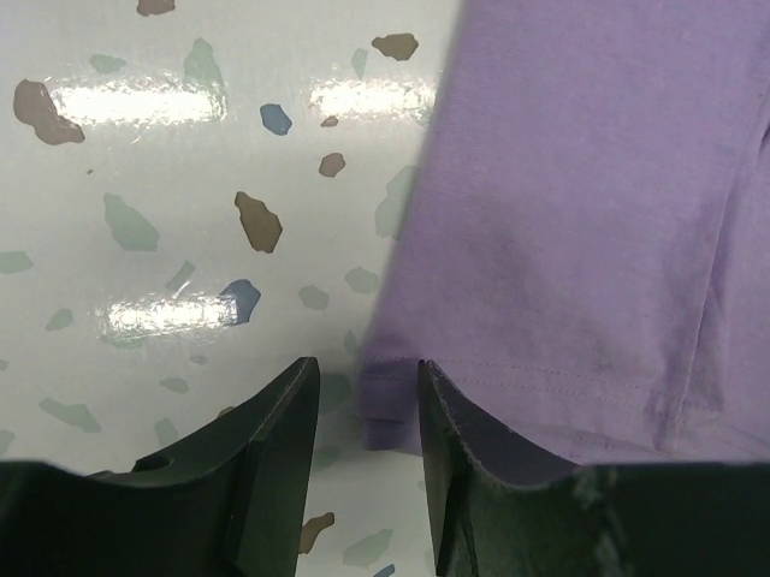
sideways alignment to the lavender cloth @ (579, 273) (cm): right: 7.4
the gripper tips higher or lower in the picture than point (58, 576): higher
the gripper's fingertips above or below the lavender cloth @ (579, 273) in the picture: below
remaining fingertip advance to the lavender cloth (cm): 3.3
